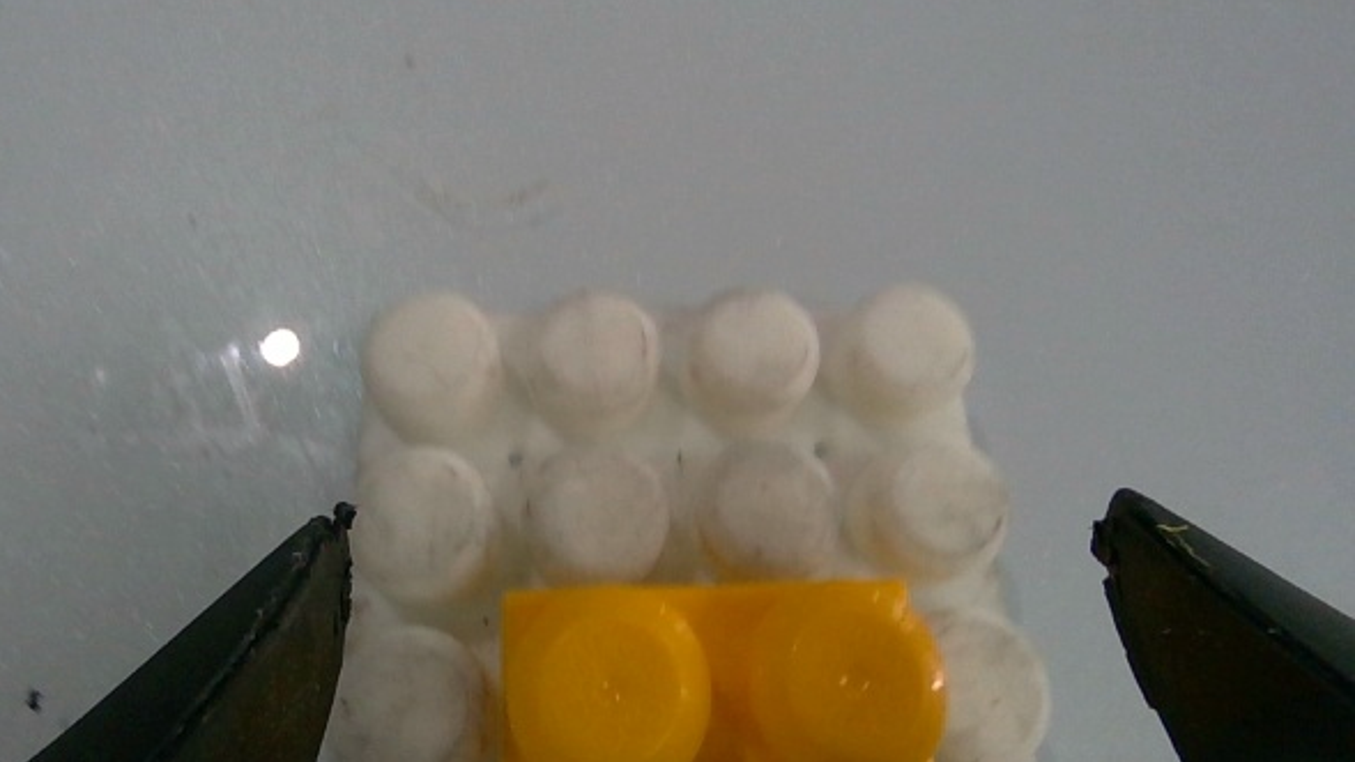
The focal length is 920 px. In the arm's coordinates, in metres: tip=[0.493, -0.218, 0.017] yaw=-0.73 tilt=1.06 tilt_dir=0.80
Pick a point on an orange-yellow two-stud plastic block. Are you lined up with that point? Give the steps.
Orange-yellow two-stud plastic block: at (769, 696)
Where the gripper would land, going straight down: (663, 575)
Gap right in the image ≈ 0.014 m
Gap up in the image ≈ -0.016 m
Image right, in the arm's axes = (cos(yaw), sin(yaw)) = (cos(-0.73), sin(-0.73)) = (0.745, -0.667)
Image up, in the arm's axes = (-sin(yaw), cos(yaw)) = (0.667, 0.745)
Move = gap right × image right + gap up × image up = 0.014 × (0.745, -0.667) + (-0.016) × (0.667, 0.745) = (0.000, -0.021) m
Goal = tip + move = (0.493, -0.218) + (0.000, -0.021) = (0.493, -0.239) m
Length of the move = √(0.000² + (-0.021)²) = 0.021 m
Lined up (within 0.02 m)? 0.021 ≥ 0.02, so no
